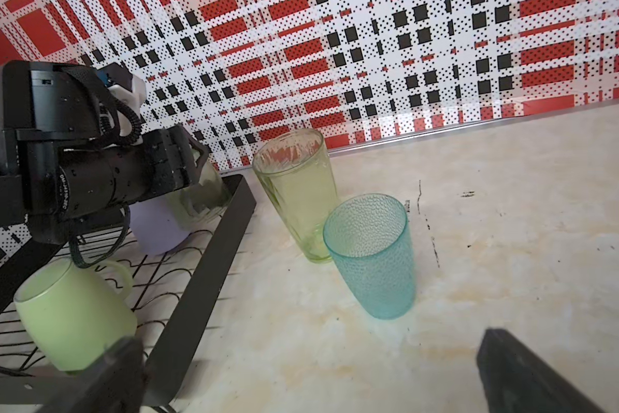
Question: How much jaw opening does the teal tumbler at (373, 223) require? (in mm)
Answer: 68 millimeters

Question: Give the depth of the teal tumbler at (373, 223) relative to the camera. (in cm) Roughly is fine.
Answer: 35 centimeters

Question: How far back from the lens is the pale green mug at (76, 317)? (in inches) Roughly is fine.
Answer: 14 inches

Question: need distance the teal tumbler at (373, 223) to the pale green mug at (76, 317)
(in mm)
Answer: 315 millimeters

